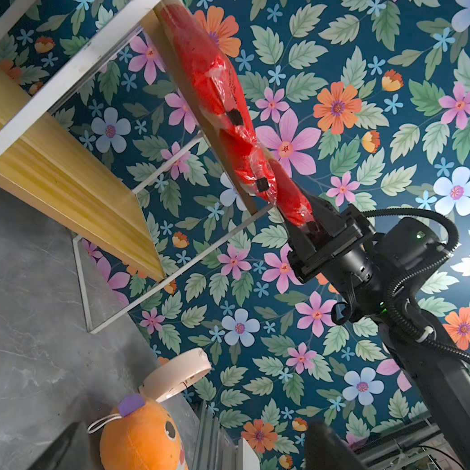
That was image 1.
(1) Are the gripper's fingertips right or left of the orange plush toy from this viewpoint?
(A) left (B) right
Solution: B
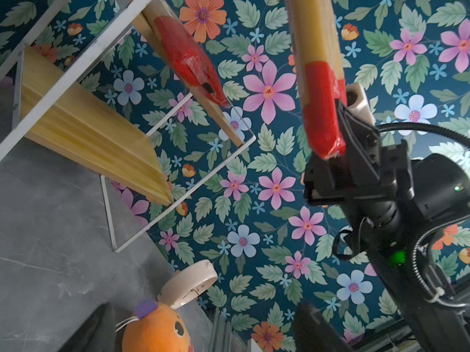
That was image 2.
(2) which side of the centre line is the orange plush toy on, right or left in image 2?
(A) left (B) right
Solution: A
